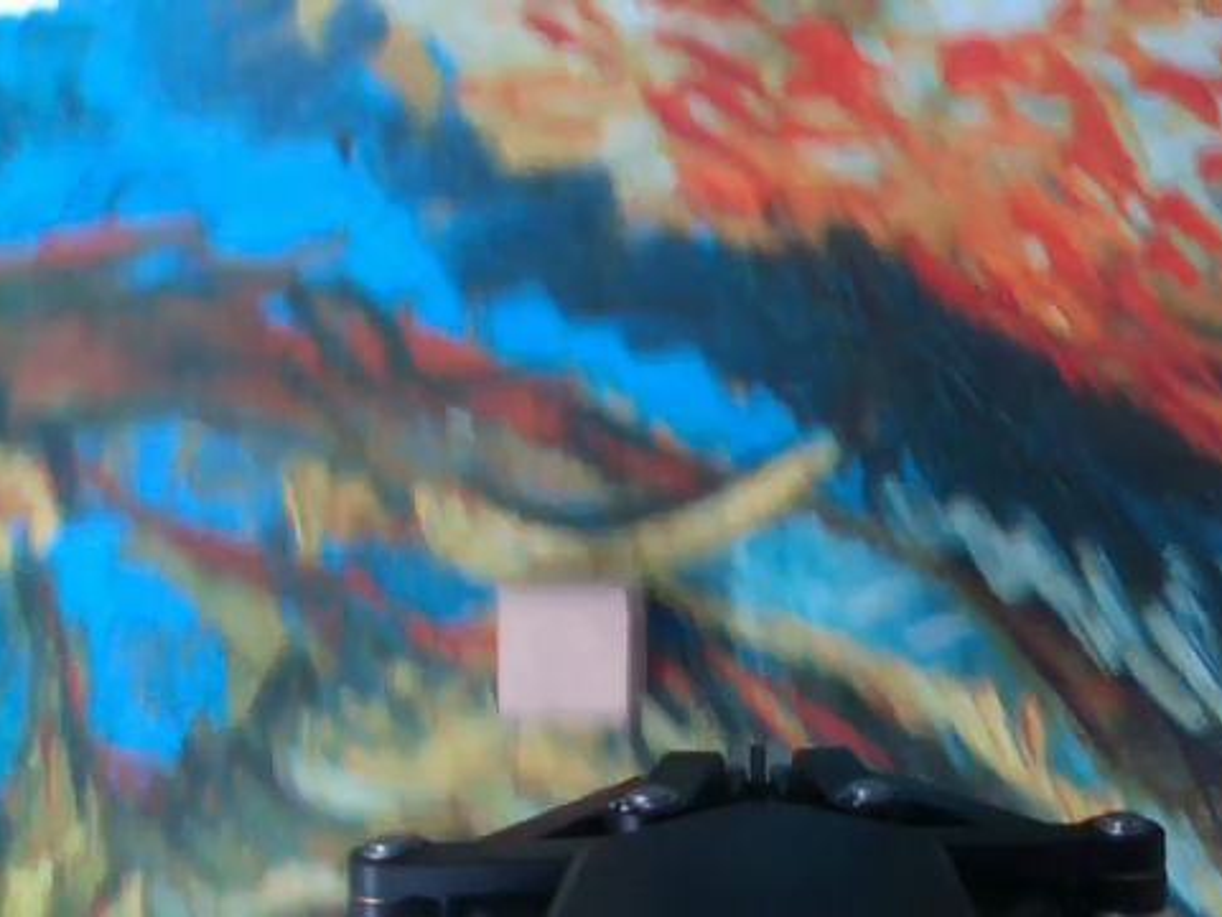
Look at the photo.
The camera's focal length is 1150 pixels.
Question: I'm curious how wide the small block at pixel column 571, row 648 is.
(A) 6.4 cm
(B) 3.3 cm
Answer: B

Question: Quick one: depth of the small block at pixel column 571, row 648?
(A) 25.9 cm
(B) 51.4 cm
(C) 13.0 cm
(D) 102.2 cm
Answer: A

